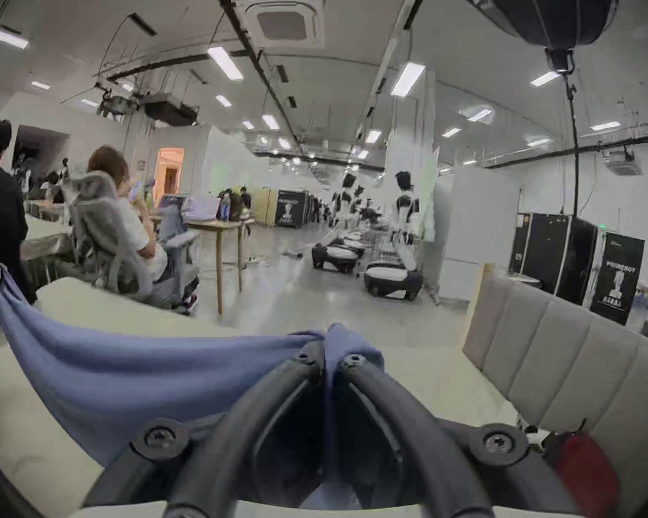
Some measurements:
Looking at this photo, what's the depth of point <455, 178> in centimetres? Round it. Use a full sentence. The camera sees point <455, 178> at a depth of 242 cm.
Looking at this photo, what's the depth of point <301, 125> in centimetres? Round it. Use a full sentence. The camera sees point <301, 125> at a depth of 703 cm.
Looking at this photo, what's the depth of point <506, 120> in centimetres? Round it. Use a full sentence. The camera sees point <506, 120> at a depth of 474 cm.
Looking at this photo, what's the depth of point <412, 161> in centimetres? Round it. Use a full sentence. The camera sees point <412, 161> at a depth of 500 cm.
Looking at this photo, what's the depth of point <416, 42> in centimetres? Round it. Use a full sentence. The camera sees point <416, 42> at a depth of 330 cm.
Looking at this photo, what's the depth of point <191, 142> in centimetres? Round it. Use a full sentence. The camera sees point <191, 142> at a depth of 541 cm.
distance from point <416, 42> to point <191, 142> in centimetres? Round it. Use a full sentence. Point <416, 42> and point <191, 142> sit about 620 cm from each other.
